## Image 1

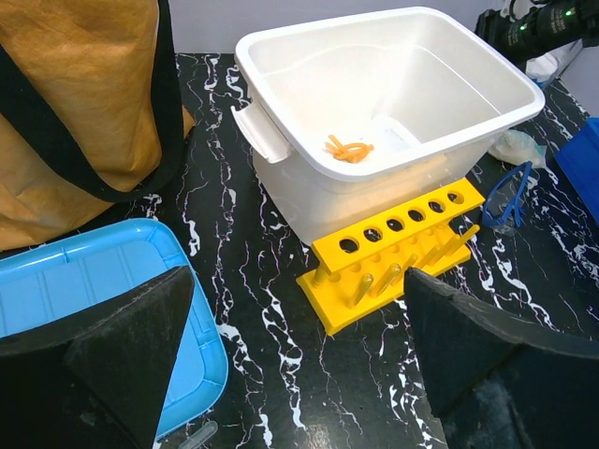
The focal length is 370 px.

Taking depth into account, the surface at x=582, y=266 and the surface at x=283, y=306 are 44.6 cm apart.
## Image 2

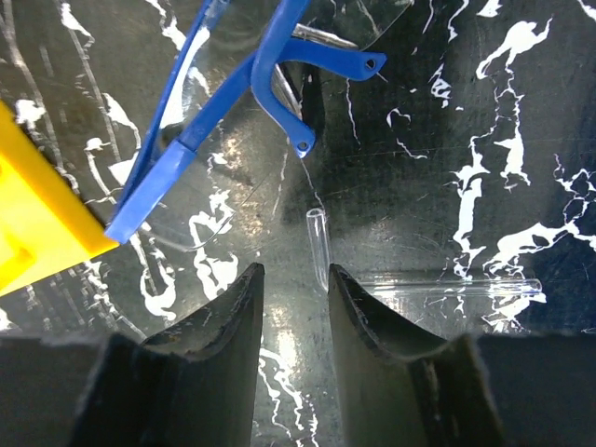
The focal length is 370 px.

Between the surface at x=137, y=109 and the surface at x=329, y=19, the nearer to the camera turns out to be the surface at x=329, y=19.
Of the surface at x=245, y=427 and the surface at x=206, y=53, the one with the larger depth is the surface at x=206, y=53.
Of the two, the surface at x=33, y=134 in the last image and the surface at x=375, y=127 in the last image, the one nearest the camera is the surface at x=375, y=127 in the last image.
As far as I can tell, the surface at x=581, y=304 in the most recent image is 16.2 cm from the camera.
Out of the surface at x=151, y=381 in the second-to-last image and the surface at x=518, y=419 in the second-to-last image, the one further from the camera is the surface at x=151, y=381 in the second-to-last image.
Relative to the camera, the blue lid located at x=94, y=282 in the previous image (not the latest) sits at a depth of 40.2 cm.
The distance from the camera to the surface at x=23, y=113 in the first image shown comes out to 28.1 cm.
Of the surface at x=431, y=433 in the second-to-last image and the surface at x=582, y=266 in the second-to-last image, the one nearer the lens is the surface at x=431, y=433 in the second-to-last image.
